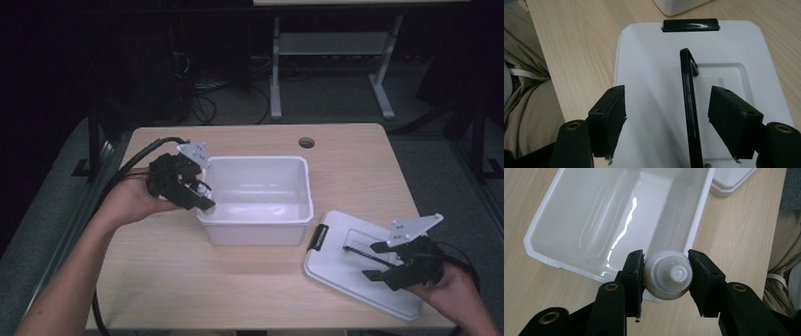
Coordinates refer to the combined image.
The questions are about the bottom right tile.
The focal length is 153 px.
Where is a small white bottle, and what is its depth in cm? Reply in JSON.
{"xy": [667, 274], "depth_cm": 7.7}
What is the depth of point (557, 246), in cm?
21.5
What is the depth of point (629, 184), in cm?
31.9
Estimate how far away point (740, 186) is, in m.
0.314
